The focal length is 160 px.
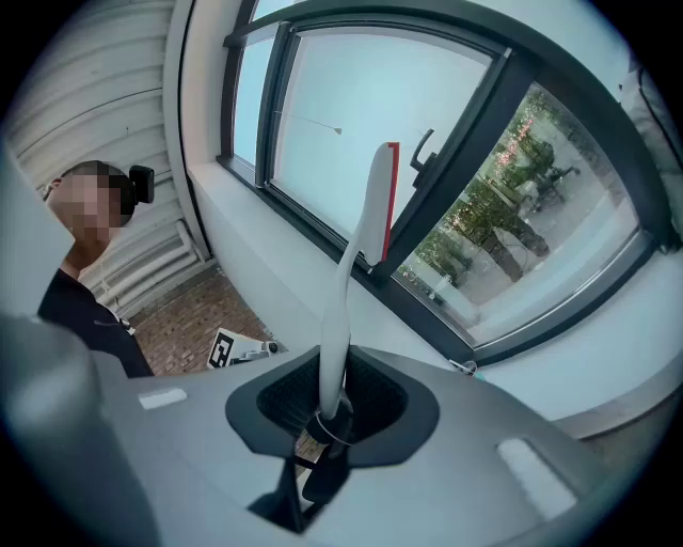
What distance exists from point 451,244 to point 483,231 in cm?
12.3

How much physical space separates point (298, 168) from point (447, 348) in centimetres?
110.8

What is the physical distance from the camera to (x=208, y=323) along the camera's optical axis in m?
1.335

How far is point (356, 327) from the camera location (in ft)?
1.878

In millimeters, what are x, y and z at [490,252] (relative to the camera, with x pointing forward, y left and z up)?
(444, -525, 61)

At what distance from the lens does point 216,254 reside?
5.090ft

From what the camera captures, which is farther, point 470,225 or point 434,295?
point 434,295

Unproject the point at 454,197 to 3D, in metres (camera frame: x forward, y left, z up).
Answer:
(0.376, -0.318, 0.206)

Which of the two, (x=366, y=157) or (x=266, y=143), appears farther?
(x=266, y=143)

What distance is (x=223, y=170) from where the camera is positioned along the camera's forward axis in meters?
0.971

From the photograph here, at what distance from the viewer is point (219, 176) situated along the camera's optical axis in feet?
2.981

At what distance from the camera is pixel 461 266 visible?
537 millimetres

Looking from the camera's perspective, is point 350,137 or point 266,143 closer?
point 350,137

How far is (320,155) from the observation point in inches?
24.71

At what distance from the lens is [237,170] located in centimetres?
94.3

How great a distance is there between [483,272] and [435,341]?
334 mm

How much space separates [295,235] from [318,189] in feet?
0.834
